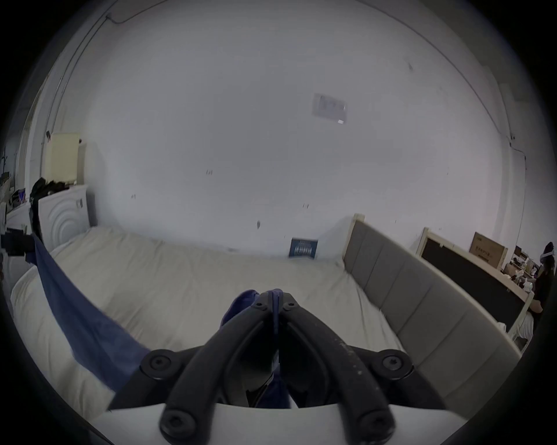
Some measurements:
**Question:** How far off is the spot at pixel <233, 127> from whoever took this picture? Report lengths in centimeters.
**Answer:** Around 83.6cm.

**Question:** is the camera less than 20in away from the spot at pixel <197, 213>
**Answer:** No

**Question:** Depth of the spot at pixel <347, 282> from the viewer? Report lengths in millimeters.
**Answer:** It's about 778mm away.

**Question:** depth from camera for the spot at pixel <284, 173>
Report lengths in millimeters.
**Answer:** The depth is 932mm.

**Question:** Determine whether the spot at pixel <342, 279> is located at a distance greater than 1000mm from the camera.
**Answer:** No

